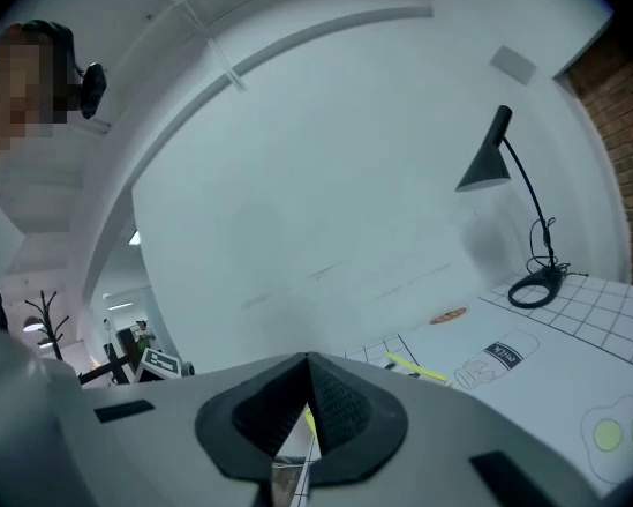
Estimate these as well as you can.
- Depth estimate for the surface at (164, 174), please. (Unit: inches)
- Approximately 30.4 inches.
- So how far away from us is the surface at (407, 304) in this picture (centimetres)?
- Its depth is about 52.8 centimetres.
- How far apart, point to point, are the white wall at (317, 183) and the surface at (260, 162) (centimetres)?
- Roughly 26.0 centimetres in a straight line.
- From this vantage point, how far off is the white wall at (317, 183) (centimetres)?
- It's 59.1 centimetres away.
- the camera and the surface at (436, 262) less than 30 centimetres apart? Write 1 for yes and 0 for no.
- 0
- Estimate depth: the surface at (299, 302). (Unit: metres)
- Somewhere near 0.607 metres.
